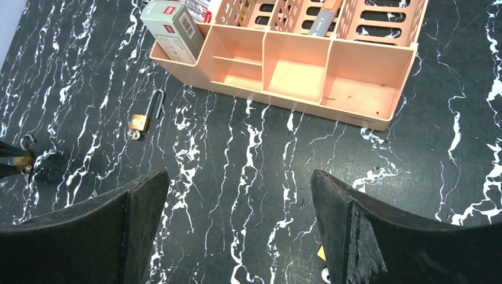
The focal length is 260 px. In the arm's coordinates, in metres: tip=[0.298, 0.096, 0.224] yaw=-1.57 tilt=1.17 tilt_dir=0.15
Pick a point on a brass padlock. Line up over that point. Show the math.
Brass padlock: pixel (138, 123)
Where the gripper would land: (298, 197)
Gap right in the image ≈ -0.264 m
Gap up in the image ≈ 0.134 m
Image right, in the arm's axes = (cos(yaw), sin(yaw)) = (cos(-1.57), sin(-1.57)) = (0.001, -1.000)
Image up, in the arm's axes = (-sin(yaw), cos(yaw)) = (1.000, 0.001)
Move = gap right × image right + gap up × image up = -0.264 × (0.001, -1.000) + 0.134 × (1.000, 0.001) = (0.134, 0.264) m
New position = tip + move = (0.298, 0.096) + (0.134, 0.264) = (0.432, 0.360) m
Length of the move = √(0.134² + 0.264²) = 0.296 m
Already lined up (within 0.02 m)? 0.296 ≥ 0.02, so no
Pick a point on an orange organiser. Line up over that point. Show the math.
Orange organiser: pixel (295, 79)
Where the gripper would land: (298, 197)
Gap right in the image ≈ 0.012 m
Gap up in the image ≈ 0.156 m
Image right, in the arm's axes = (cos(yaw), sin(yaw)) = (cos(-1.57), sin(-1.57)) = (0.001, -1.000)
Image up, in the arm's axes = (-sin(yaw), cos(yaw)) = (1.000, 0.001)
Move = gap right × image right + gap up × image up = 0.012 × (0.001, -1.000) + 0.156 × (1.000, 0.001) = (0.156, -0.012) m
New position = tip + move = (0.298, 0.096) + (0.156, -0.012) = (0.454, 0.084) m
Length of the move = √(0.156² + (-0.012)²) = 0.156 m
Already lined up (within 0.02 m)? 0.156 ≥ 0.02, so no
